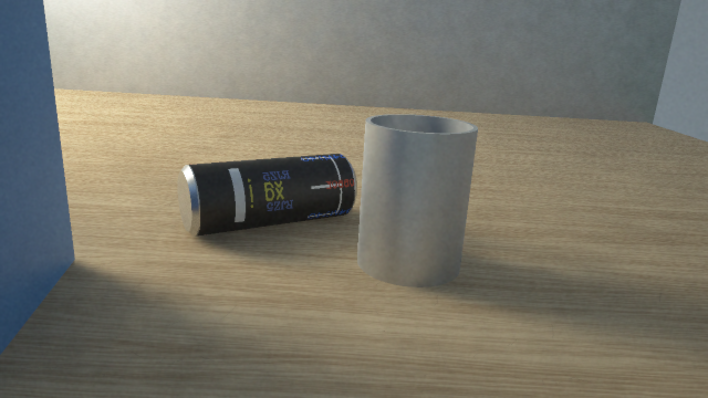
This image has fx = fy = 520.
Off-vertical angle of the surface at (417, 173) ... 0 deg
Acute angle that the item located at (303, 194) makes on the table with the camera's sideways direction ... 30 deg
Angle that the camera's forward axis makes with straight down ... 72 deg
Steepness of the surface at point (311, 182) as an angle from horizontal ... 63 deg
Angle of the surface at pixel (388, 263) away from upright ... 0 deg
